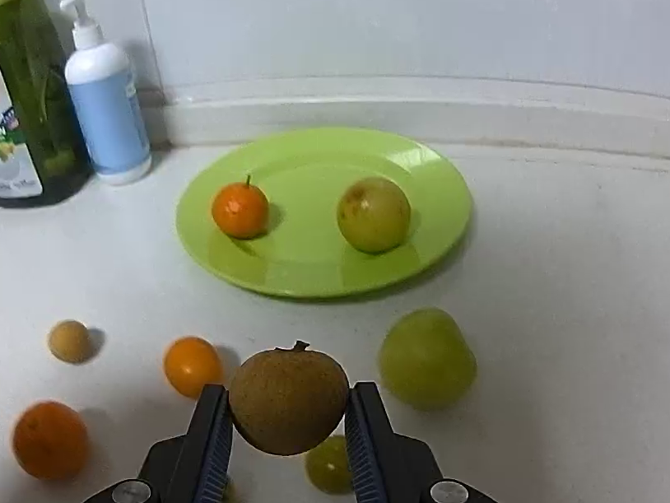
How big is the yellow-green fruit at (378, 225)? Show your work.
Actual span ≈ 5.0 cm
Opposite edges: (358, 180), (390, 250)
Span in the image = √((390 − 358)² + (250 − 180)²) = 77 px
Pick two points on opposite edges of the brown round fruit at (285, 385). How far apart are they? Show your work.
Actual span ≈ 2.5 cm
Opposite edges: (275, 348), (305, 452)
Span in the image = √((305 − 275)² + (452 − 348)²) = 108 px
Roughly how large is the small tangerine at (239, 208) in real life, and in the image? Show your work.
Actual span ≈ 4.3 cm
Opposite edges: (228, 184), (254, 238)
Span in the image = √((254 − 228)² + (238 − 184)²) = 60 px
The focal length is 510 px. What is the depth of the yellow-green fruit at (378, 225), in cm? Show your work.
Distance from the camera = focal length × actual span / span in the image = 510 × 5.0 / 77 = 33.1 cm
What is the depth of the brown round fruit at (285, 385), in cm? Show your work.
Distance from the camera = focal length × actual span / span in the image = 510 × 2.5 / 108 = 11.8 cm
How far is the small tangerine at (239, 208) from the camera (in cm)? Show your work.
Distance from the camera = focal length × actual span / span in the image = 510 × 4.3 / 60 = 36.5 cm
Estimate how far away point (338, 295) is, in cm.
32.1
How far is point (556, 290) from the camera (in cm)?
30.0
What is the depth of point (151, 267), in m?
0.36
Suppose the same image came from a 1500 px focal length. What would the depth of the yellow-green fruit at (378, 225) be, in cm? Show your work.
Distance from the camera = focal length × actual span / span in the image = 1500 × 5.0 / 77 = 97.4 cm
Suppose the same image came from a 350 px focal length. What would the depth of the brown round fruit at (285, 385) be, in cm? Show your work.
Distance from the camera = focal length × actual span / span in the image = 350 × 2.5 / 108 = 8.1 cm
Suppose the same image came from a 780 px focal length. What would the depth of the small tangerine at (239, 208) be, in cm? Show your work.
Distance from the camera = focal length × actual span / span in the image = 780 × 4.3 / 60 = 55.9 cm
